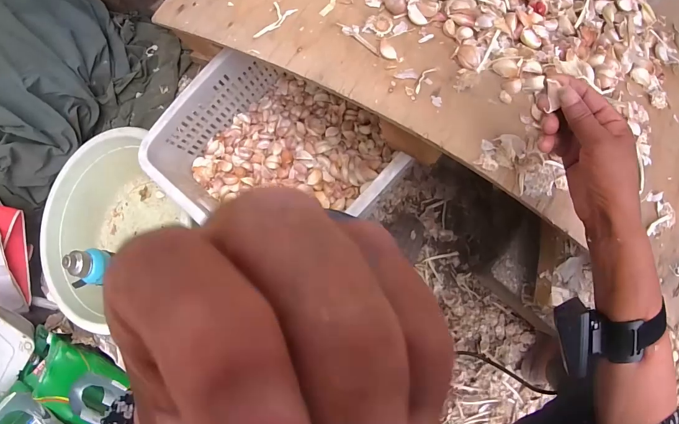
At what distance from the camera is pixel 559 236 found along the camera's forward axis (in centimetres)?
51.0

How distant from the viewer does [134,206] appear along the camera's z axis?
37.84 inches

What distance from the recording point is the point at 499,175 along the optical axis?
15.29 inches

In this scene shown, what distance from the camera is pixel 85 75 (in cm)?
85.4

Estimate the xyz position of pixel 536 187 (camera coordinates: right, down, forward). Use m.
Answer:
(0.215, -0.031, 0.376)

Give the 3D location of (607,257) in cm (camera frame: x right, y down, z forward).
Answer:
(21.7, 2.9, 25.0)

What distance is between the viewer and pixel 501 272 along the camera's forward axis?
1.938 ft

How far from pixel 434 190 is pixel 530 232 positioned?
281mm

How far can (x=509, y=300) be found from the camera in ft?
2.42

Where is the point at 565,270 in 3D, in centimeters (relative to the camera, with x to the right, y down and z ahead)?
(34.6, 7.8, 50.0)

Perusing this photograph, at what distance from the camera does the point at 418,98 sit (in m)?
0.42

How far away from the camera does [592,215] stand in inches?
10.19

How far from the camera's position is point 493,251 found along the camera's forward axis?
2.500ft
